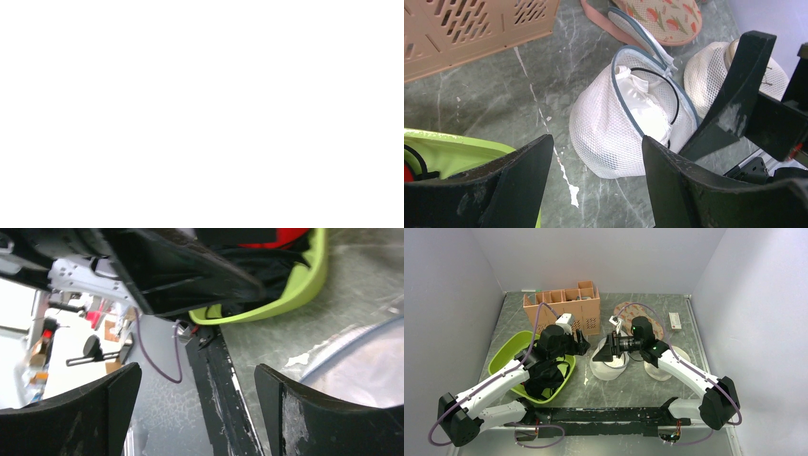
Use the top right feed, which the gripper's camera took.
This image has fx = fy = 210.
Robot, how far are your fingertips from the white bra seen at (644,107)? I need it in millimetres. Distance is 169 millimetres.
